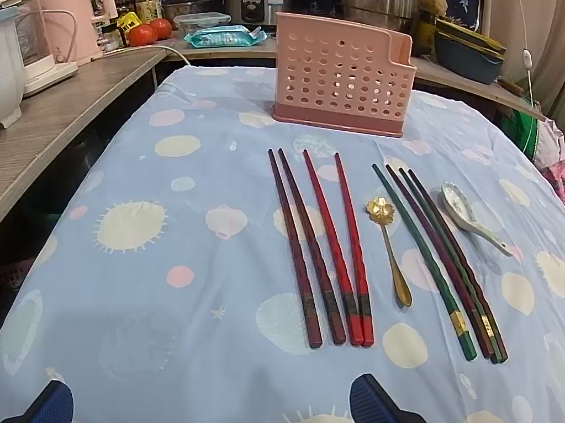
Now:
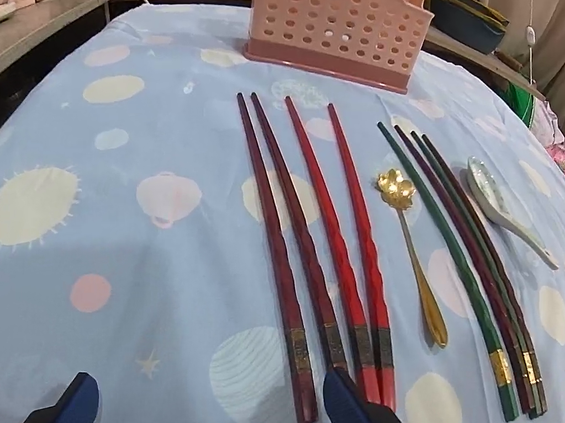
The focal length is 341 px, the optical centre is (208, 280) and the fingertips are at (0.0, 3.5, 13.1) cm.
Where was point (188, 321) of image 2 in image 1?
[242, 290]
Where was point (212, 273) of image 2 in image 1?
[255, 264]
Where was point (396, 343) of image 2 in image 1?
[374, 304]
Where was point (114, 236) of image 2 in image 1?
[193, 244]
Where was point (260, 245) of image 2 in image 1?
[285, 249]
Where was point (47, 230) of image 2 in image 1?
[146, 241]
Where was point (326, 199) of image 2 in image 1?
[329, 221]
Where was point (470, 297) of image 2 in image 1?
[434, 278]
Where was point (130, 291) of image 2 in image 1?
[206, 275]
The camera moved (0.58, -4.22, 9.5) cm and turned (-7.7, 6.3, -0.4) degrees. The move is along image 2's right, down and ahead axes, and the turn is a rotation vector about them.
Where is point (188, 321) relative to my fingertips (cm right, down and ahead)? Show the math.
Match in image 1: (242, 290)
Lens distortion: small
With the camera's turn undone = (242, 290) rotated by (7.7, -6.3, 0.4) degrees = (205, 244)
Parallax in y = 244 − 321 = -77 px
Pixels from centre = 244 − 280 = -36 px
Depth = (focal length × move down − pixels from centre × move ahead) / parallax = (341 × (-4.22) − (-36) × 9.5) / (-77) = (-1439.02 − (-342)) / (-77) = -1097.02 / (-77) = 14.2 cm
Right of the camera = (x − centre x) × depth / focal length = (188 − 208) × 14.2 / 341 = -0.8 cm
Down from the camera = (y − centre y) × depth / focal length = (321 − 280) × 14.2 / 341 = 1.7 cm
Offset = (right, down, depth) − fingertips = (-0.8, 1.7, 14.2) − (0.0, 3.5, 13.1) = (-0.8, -1.8, 1.1) cm
Between the fingers? no
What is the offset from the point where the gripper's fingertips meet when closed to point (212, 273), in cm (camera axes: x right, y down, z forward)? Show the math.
Match in image 1: (255, 264)
Lens distortion: small
With the camera's turn undone = (255, 264) rotated by (7.7, -6.3, 0.4) degrees = (218, 218)
Parallax in y = 218 − 273 = -55 px
Pixels from centre = 218 − 280 = -62 px
Depth = (focal length × move down − pixels from centre × move ahead) / parallax = (341 × (-4.22) − (-62) × 9.5) / (-55) = (-1439.02 − (-589)) / (-55) = -850.02 / (-55) = 15.5 cm
Right of the camera = (x − centre x) × depth / focal length = (212 − 208) × 15.5 / 341 = 0.2 cm
Down from the camera = (y − centre y) × depth / focal length = (273 − 280) × 15.5 / 341 = -0.3 cm
Offset = (right, down, depth) − fingertips = (0.2, -0.3, 15.5) − (0.0, 3.5, 13.1) = (0.2, -3.8, 2.4) cm
Between the fingers? no
